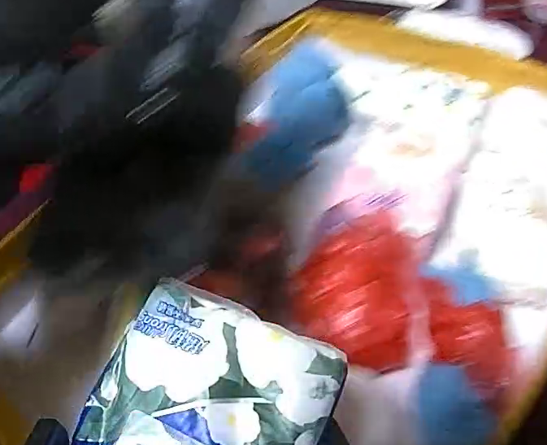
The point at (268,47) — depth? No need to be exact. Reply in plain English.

It's about 32 cm away.

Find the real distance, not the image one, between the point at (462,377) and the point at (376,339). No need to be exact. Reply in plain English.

My estimate is 3 cm.

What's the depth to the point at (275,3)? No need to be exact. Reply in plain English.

The depth is 92 cm.

